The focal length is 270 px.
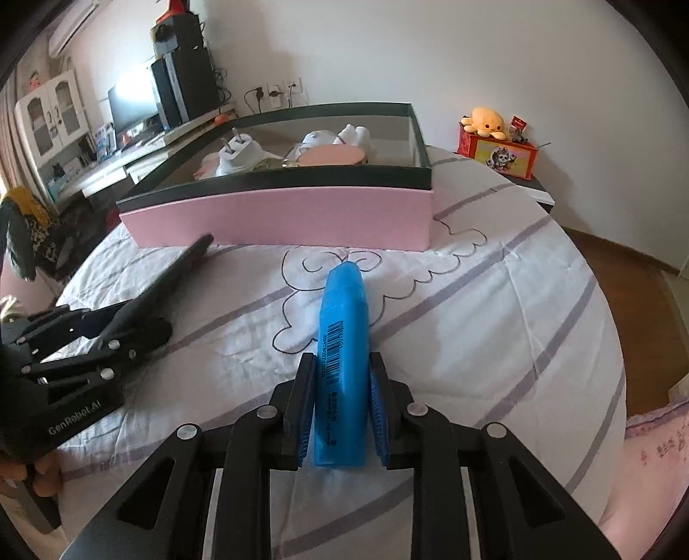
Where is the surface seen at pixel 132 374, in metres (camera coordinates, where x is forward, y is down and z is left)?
(0.125, 0.050, 0.130)

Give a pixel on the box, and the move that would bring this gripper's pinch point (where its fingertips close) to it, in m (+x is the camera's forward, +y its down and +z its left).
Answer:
(284, 220), offset (0.041, -0.086, 0.037)

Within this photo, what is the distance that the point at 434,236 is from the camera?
174mm

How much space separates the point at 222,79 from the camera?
910mm

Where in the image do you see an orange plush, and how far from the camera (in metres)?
(487, 121), 0.745 metres

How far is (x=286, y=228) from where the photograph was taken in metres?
0.17

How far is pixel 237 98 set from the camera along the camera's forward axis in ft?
3.26

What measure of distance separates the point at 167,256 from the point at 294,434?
0.20 meters

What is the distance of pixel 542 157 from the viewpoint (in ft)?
2.95

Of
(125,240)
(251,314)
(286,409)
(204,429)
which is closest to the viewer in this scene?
(286,409)

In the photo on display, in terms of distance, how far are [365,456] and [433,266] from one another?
114 millimetres

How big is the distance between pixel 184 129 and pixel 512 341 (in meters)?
1.18

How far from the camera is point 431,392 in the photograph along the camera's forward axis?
10.6 centimetres

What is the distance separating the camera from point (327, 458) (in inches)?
3.41

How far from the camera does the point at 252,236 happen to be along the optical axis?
186 millimetres

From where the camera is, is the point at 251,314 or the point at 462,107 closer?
the point at 251,314

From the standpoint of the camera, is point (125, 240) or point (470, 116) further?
point (470, 116)

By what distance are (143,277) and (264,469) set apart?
0.21 meters

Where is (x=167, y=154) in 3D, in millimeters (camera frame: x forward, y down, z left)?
(733, -525, 636)
